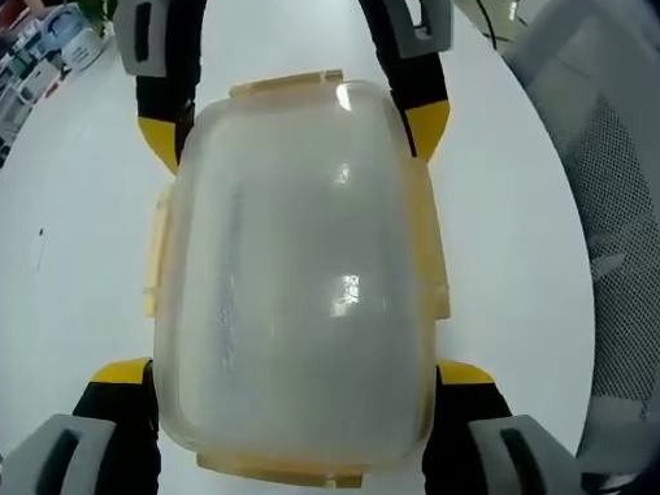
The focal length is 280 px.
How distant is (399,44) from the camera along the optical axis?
0.07 metres

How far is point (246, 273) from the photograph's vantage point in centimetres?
9.5

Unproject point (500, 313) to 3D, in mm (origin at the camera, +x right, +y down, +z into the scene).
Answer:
(111, 43, 149)

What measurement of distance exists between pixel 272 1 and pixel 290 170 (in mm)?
416

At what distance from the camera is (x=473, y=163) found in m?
0.18

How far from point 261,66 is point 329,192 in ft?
0.75

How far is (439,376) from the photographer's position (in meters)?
0.09

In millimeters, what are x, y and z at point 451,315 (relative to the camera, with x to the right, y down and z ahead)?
(75, 41, 153)

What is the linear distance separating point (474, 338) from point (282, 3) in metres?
0.48

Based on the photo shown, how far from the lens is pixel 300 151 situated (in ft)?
0.35

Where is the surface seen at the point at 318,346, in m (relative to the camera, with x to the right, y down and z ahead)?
(-0.003, 0.033, 0.087)

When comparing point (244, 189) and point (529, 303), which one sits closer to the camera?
point (244, 189)

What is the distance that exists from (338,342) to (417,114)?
9.4cm

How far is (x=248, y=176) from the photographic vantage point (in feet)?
0.35

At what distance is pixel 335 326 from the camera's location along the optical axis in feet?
0.29

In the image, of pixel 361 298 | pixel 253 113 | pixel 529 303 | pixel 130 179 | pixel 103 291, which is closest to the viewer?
pixel 361 298

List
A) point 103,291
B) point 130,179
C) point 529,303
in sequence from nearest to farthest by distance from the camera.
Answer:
point 529,303 → point 103,291 → point 130,179

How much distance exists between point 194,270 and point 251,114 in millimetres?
76

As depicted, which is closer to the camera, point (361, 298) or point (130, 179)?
point (361, 298)

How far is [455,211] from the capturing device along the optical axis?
0.17 m

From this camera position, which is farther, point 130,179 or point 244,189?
point 130,179

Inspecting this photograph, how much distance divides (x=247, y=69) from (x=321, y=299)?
10.49 inches

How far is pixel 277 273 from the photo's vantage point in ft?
0.31
